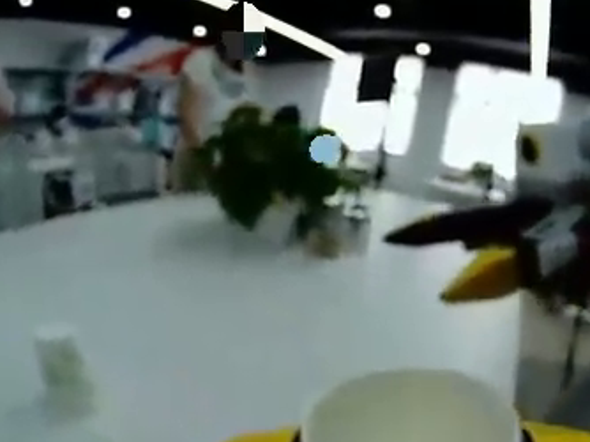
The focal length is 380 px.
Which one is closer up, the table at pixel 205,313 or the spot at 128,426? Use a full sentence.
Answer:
Checking the table at pixel 205,313 against the spot at 128,426, the one with less depth is the spot at 128,426.
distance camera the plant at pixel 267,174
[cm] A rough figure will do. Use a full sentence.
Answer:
The camera sees the plant at pixel 267,174 at a depth of 76 centimetres.
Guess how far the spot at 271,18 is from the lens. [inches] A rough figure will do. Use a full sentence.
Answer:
In camera coordinates, the spot at 271,18 has a depth of 185 inches.
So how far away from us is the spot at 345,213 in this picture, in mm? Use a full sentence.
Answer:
The spot at 345,213 sits 823 millimetres from the camera.
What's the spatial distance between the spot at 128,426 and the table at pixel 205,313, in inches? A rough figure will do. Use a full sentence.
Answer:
The spot at 128,426 and the table at pixel 205,313 are 9 inches apart.
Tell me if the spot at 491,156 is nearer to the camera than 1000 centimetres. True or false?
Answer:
true
